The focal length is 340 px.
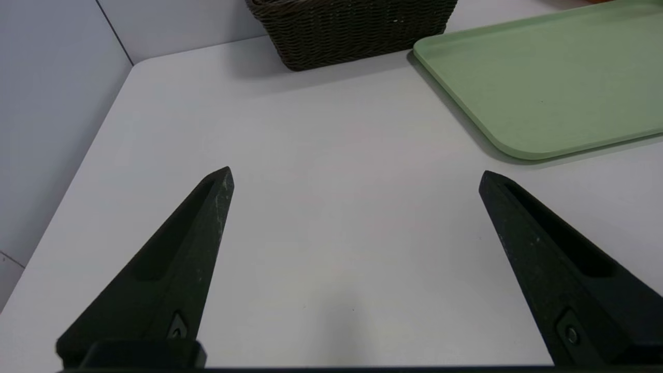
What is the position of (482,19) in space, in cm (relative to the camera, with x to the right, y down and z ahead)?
(24.2, -27.0, 52.9)

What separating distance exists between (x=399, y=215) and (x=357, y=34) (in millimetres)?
279

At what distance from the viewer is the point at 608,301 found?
6.9cm

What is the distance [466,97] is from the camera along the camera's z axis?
36.9cm

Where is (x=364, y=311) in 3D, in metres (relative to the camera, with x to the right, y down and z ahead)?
(0.022, 0.080, 0.218)

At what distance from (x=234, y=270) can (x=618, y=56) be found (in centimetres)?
48.7

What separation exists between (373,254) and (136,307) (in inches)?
7.70

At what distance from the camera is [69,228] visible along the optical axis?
1.010ft

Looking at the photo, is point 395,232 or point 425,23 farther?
point 425,23

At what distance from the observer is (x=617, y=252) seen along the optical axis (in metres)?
0.224

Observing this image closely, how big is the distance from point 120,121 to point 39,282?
0.237 m

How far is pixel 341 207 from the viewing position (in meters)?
0.282

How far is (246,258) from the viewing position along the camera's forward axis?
259mm

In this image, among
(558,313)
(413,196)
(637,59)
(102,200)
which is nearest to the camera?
(558,313)

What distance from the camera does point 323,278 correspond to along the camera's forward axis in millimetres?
239

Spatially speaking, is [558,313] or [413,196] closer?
[558,313]

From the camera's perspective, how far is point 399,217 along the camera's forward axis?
0.878ft

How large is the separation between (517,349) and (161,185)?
326 mm

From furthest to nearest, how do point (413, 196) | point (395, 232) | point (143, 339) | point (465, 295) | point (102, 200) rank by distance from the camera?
point (102, 200) → point (413, 196) → point (395, 232) → point (465, 295) → point (143, 339)

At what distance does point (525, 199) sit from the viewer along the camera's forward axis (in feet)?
0.330

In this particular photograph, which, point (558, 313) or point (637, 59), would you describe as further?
point (637, 59)

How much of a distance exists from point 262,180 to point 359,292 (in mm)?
148

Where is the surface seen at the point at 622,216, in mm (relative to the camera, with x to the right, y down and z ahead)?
(214, 21, 242)
